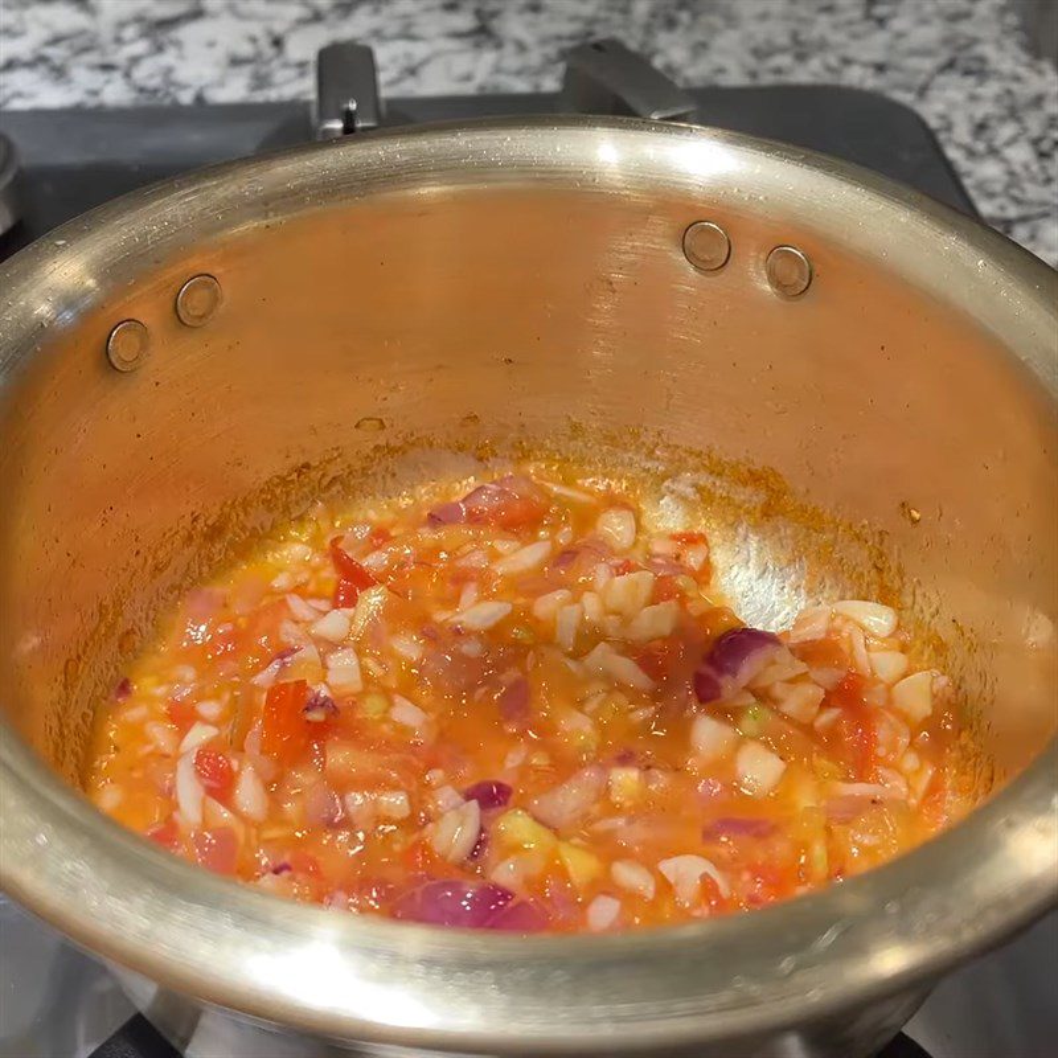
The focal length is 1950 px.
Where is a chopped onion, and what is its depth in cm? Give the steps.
Pixel: (692, 877)
Edge pixels: (657, 868), (730, 889)
Size in the image = √((730 - 657)² + (889 - 868)²) = 76 px
Real size ≈ 1.3 cm
Depth = focal length · real size / size in the image = 1950 · 1.3 / 76 = 33.4 cm
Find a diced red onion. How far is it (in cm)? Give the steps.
Pixel: (454, 903)
Edge pixels: (393, 907), (513, 898)
Size in the image = √((513 - 393)² + (907 - 898)²) = 120 px
Real size ≈ 2.0 cm
Depth = focal length · real size / size in the image = 1950 · 2.0 / 120 = 32.5 cm
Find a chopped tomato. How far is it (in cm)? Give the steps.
Pixel: (856, 725)
Edge pixels: (847, 675), (866, 780)
Size in the image = √((866 - 847)² + (780 - 675)²) = 107 px
Real size ≈ 2.0 cm
Depth = focal length · real size / size in the image = 1950 · 2.0 / 107 = 36.4 cm
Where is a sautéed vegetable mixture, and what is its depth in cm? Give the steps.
Pixel: (524, 725)
Edge pixels: (107, 705), (954, 745)
Size in the image = √((954 - 107)² + (745 - 705)²) = 848 px
Real size ≈ 15.7 cm
Depth = focal length · real size / size in the image = 1950 · 15.7 / 848 = 36.1 cm
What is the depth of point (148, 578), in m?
0.371
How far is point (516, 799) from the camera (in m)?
0.347
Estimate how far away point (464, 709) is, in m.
0.365
